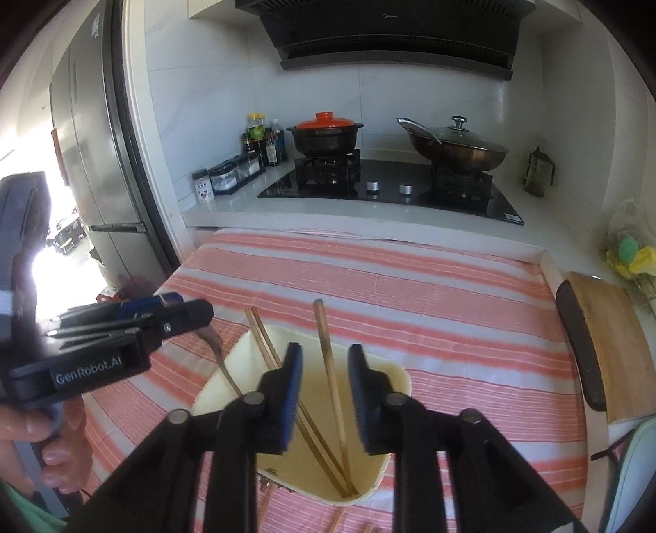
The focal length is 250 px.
### Distance from camera: which is greater, the surface at [527, 244] or the surface at [172, 253]?
surface at [172, 253]

### does the surface at [392, 375] exceed 8 cm in distance from the camera
Answer yes or no.
Yes

### How far away does the surface at [481, 333] sit from the point where this was shot (centimetres)? Digits only.
34.0

### The surface at [403, 297] or the surface at [389, 167], farther from camera?
surface at [389, 167]

### Straight-line distance, the surface at [389, 167] to the surface at [392, 375] (centimetres)? Digits only.
81.1

### In this picture, how far from the camera is the surface at [301, 199] (centimetres)? Digits only.
64.8

